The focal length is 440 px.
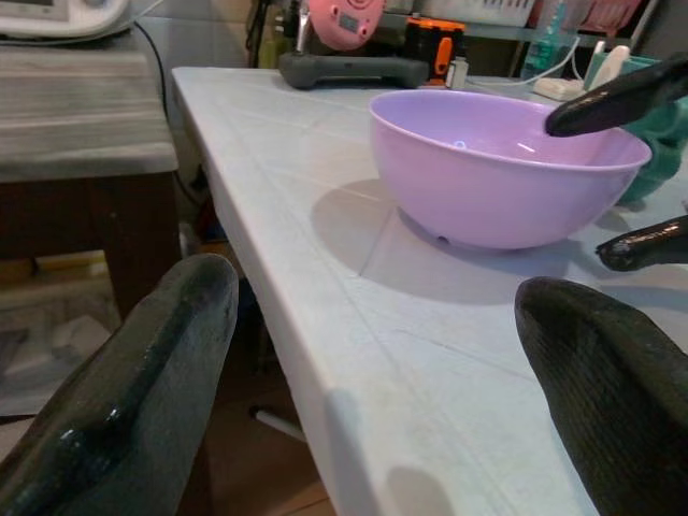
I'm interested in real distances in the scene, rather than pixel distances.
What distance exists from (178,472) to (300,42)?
64.3 cm

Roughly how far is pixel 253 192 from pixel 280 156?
0.236ft

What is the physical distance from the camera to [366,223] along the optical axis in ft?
0.895

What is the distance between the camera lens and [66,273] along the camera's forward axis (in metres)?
0.873

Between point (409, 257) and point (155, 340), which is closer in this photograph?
point (155, 340)

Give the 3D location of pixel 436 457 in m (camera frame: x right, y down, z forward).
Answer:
(0.030, 0.065, 0.145)

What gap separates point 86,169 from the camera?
303 millimetres

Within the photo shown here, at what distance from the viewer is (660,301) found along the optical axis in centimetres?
23.6

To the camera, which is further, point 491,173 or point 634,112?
point 634,112

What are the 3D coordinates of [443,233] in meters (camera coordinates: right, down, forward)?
(0.056, -0.016, 0.250)

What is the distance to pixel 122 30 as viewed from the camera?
682mm

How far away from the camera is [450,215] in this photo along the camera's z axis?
223 mm

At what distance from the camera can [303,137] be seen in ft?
1.300

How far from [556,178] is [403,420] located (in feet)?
0.397

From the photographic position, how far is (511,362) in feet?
0.608

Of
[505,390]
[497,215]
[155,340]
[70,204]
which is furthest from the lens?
[70,204]

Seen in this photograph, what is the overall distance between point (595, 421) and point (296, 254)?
0.596 ft

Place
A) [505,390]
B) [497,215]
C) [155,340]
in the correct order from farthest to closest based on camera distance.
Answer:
1. [497,215]
2. [505,390]
3. [155,340]

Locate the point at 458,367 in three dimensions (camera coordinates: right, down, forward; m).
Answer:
(0.046, 0.044, 0.180)

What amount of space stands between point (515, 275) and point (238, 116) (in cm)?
31.7

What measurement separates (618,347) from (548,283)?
2.7cm

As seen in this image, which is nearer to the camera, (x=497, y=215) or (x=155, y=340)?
(x=155, y=340)

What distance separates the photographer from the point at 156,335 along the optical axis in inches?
2.58
